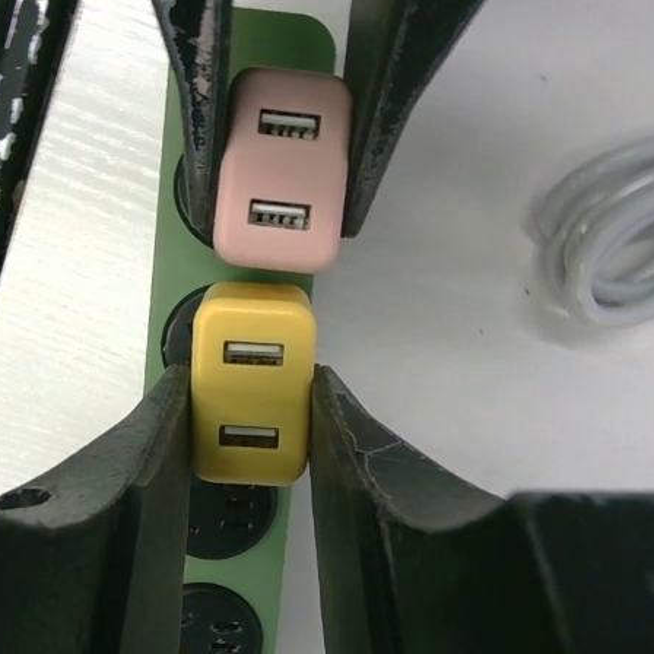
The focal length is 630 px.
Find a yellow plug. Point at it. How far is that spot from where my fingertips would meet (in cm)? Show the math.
Where the fingertips would meet: pixel (249, 377), depth ≈ 15.0 cm
Yellow plug: pixel (254, 349), depth ≈ 13.0 cm
Ahead = object depth − fingertip depth = 13.0 − 15.0 = -2.0 cm
Right of the fingertips ≈ 0.1 cm
Down from the fingertips ≈ -0.8 cm
Straight-line distance = √(ahead² + right² + down²) = √((-2.0)² + 0.1² + (-0.8)²) = 2.2 cm
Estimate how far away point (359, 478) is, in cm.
8.1
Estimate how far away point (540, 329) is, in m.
0.22
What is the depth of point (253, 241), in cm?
12.6
